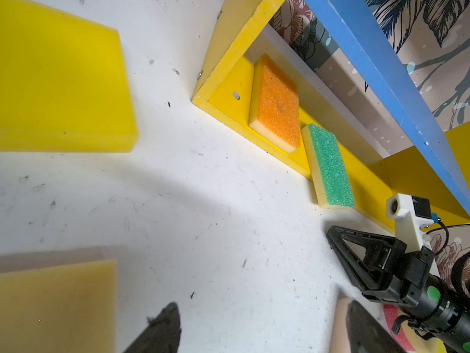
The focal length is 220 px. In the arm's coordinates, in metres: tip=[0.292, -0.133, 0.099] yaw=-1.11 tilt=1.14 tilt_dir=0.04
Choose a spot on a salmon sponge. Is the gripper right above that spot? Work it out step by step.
Salmon sponge: pixel (273, 121)
Spot straight below the gripper: (174, 315)
Error right in the image ≈ 0.068 m
Error up in the image ≈ 0.186 m
Image right, in the arm's axes = (cos(yaw), sin(yaw)) = (cos(-1.11), sin(-1.11)) = (0.445, -0.896)
Image up, in the arm's axes = (-sin(yaw), cos(yaw)) = (0.896, 0.445)
Move = error right × image right + error up × image up = 0.068 × (0.445, -0.896) + 0.186 × (0.896, 0.445) = (0.197, 0.022) m
New position = tip + move = (0.292, -0.133) + (0.197, 0.022) = (0.489, -0.111) m
Length of the move = √(0.197² + 0.022²) = 0.198 m
Lined up (within 0.02 m)? 0.198 ≥ 0.02, so no
